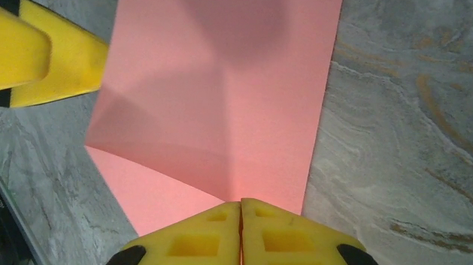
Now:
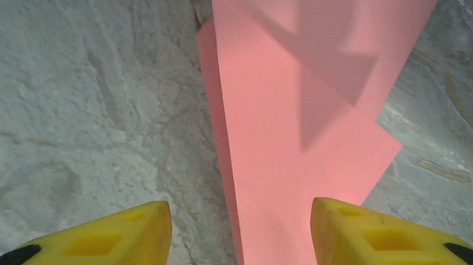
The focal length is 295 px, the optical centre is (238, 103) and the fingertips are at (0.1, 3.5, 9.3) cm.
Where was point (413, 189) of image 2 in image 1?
[388, 264]
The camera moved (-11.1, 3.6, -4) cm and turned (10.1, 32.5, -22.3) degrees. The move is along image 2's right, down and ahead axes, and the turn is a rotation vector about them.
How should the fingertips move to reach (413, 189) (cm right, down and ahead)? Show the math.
Match in image 1: (388, 264)
Lens distortion: small
Without the rotation = (388, 264) rotated by (-10.1, -32.5, 22.3) degrees = (134, 343)
Parallax in x = 134 − 413 = -279 px
Pixels from centre = 134 − 238 = -104 px
Depth = (focal length × move right − pixels from centre × move ahead) ÷ parallax = (295 × (-11.1) − (-104) × (-4)) ÷ (-279) = (-3274.5 − 416) ÷ (-279) = -3690.5 ÷ (-279) = 13.2 cm
Right of the camera = (x − centre x) × depth ÷ focal length = (413 − 238) × 13.2 ÷ 295 = 7.8 cm
Down from the camera = (y − centre y) × depth ÷ focal length = (189 − 103) × 13.2 ÷ 295 = 3.8 cm
From the fingertips = (right, down, depth) − fingertips = (7.8, 3.8, 13.2) − (0.1, 3.5, 9.3) = (7.7, 0.3, 3.9) cm
Between the fingers? no
